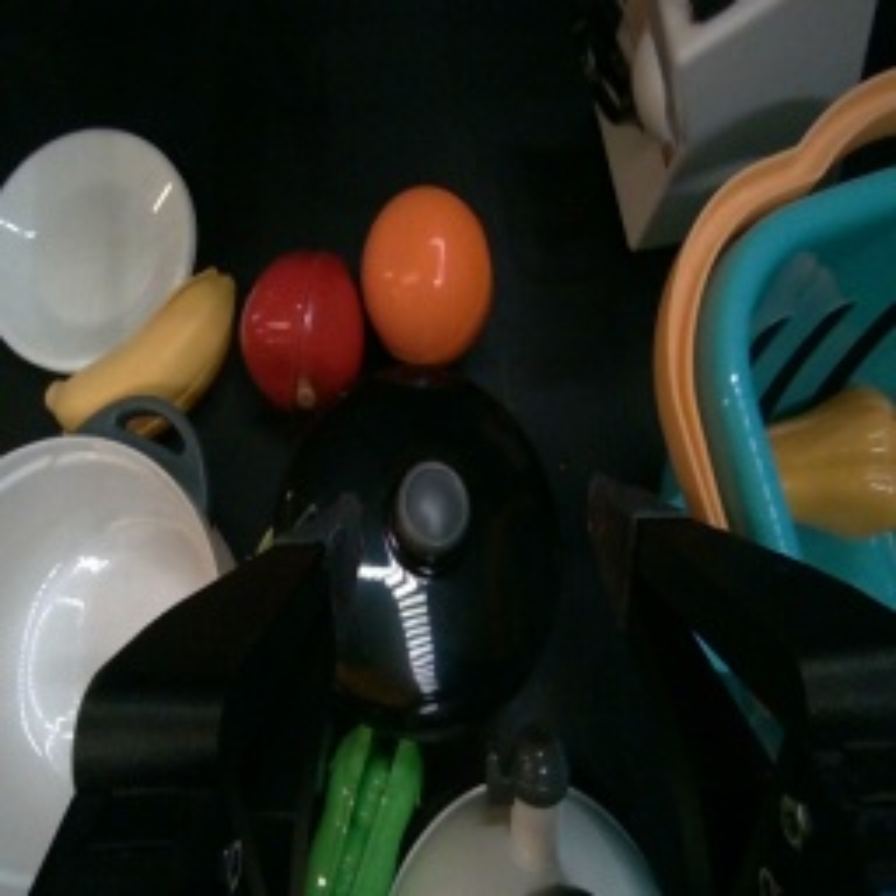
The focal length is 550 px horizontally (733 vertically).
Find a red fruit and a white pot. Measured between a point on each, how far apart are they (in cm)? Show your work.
Red fruit: at (302, 323), depth ≈ 21.4 cm
White pot: at (64, 687), depth ≈ 21.1 cm
Difference across the image ≈ 14.0 cm
Depth difference = 21.4 - 21.1 = 0.3 cm
Total distance = √(difference across the image² + depth difference²) = √(14.0² + 0.3²) = 14.0 cm
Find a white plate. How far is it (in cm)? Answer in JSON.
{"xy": [92, 211], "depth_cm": 26.4}
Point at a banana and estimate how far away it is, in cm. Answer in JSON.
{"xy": [155, 344], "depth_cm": 23.2}
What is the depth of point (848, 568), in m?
0.247
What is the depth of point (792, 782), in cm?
7.3
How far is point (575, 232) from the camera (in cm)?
28.5
